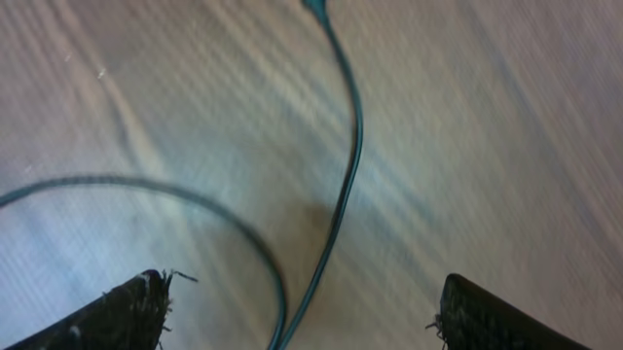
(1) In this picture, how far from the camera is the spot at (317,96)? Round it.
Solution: That's 19 cm.
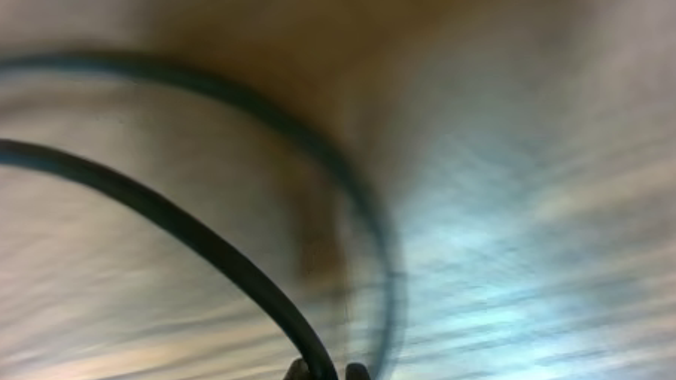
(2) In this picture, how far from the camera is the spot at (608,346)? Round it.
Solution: That's 11 cm.
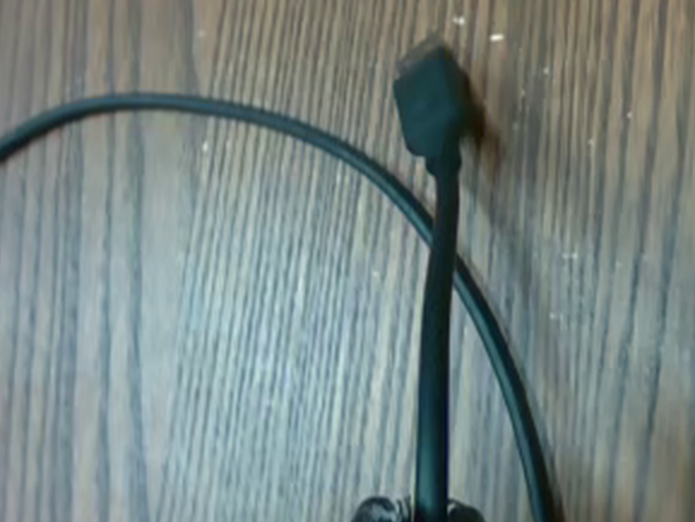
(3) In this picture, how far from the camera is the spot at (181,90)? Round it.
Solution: That's 22 cm.
